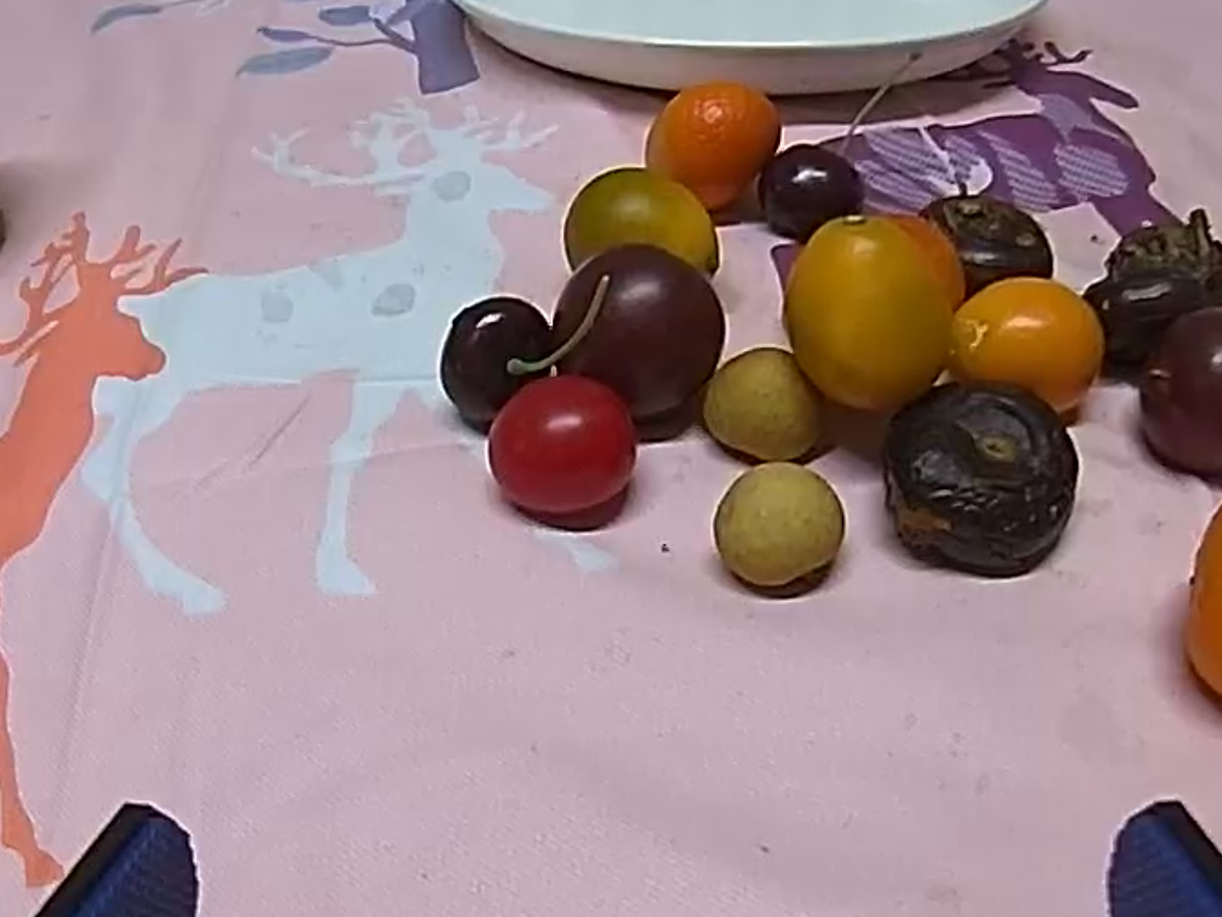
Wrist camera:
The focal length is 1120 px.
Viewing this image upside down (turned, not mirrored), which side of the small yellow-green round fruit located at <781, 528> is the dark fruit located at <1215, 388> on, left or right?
left

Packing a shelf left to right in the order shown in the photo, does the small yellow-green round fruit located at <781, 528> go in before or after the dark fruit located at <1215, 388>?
before

